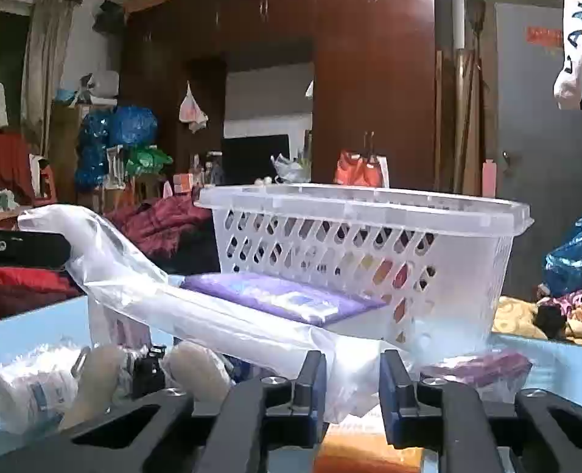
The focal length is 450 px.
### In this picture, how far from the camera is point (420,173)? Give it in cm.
approx. 242.9 cm

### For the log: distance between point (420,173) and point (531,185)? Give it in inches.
approx. 27.3 in

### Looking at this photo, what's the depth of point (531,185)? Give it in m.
approx. 2.387 m

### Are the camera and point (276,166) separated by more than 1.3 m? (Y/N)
Y

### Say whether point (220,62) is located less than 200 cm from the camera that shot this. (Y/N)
N

